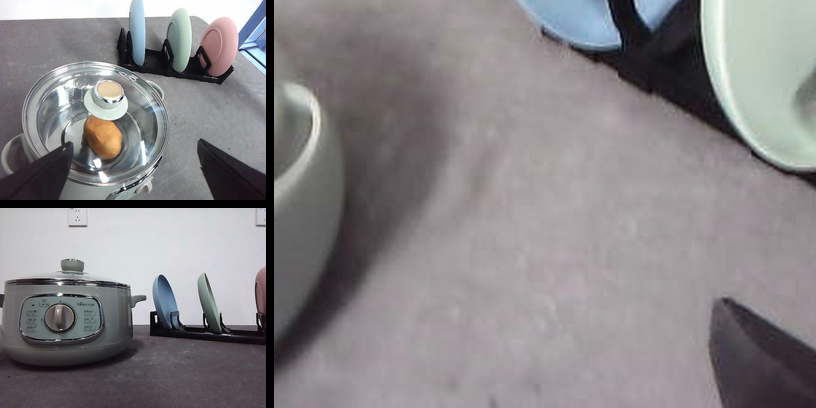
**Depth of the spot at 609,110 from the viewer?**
0.515 metres.

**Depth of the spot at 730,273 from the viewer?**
0.446 metres.

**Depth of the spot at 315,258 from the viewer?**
0.449 metres.

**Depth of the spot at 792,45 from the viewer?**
0.417 metres.

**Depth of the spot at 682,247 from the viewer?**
0.458 metres.

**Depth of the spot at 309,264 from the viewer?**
0.446 metres.

